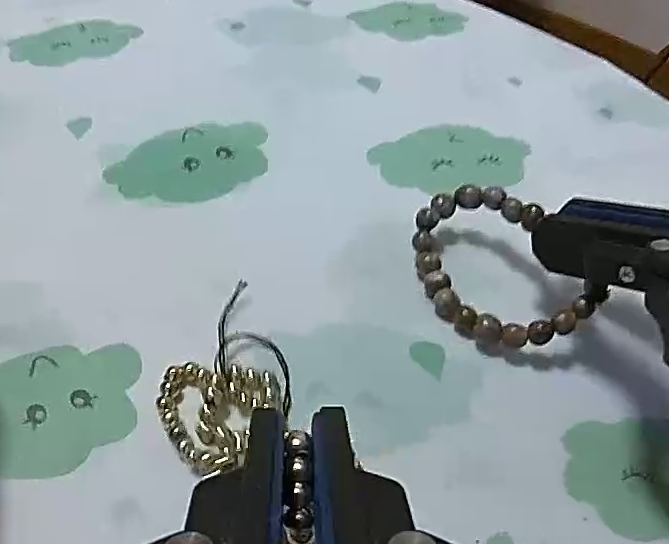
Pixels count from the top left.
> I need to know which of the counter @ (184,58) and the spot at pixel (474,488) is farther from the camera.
Between the counter @ (184,58) and the spot at pixel (474,488), the one lying at greater depth is the counter @ (184,58).
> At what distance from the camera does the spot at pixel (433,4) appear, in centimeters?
The estimated depth of the spot at pixel (433,4) from the camera is 34.7cm.
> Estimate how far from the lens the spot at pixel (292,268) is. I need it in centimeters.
From where the picture was taken, the spot at pixel (292,268) is about 20.6cm away.
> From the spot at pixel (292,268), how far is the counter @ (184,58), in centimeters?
distance from the spot at pixel (292,268) to the counter @ (184,58) is roughly 14.2cm
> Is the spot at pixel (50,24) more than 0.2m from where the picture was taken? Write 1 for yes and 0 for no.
1
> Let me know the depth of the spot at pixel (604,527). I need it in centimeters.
Seen from the camera, the spot at pixel (604,527) lies at a depth of 15.3cm.
